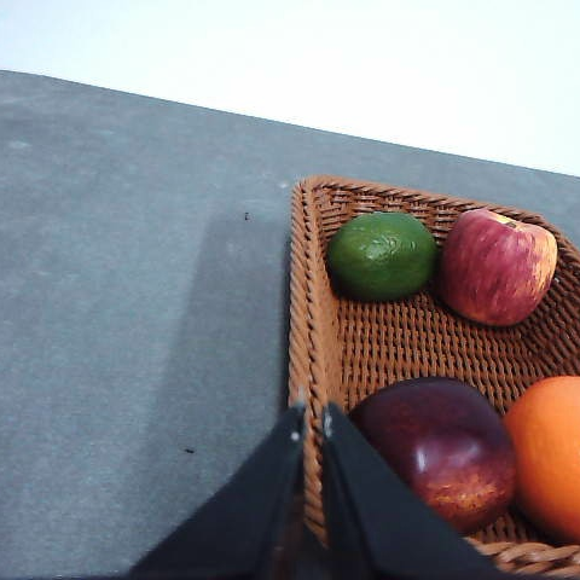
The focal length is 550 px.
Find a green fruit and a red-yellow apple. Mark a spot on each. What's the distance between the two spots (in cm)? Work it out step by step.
Green fruit: pixel (382, 254), depth ≈ 33.5 cm
Red-yellow apple: pixel (498, 265), depth ≈ 33.1 cm
Gap in the image plane ≈ 7.0 cm
Depth gap = 33.5 - 33.1 = 0.4 cm
Total distance = √(gap in the image plane² + depth gap²) = √(7.0² + 0.4²) = 7.0 cm
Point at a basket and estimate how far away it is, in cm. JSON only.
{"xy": [353, 347], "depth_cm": 32.5}
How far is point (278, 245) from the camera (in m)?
0.433
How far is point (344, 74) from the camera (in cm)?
67.0
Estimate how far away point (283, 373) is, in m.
0.310
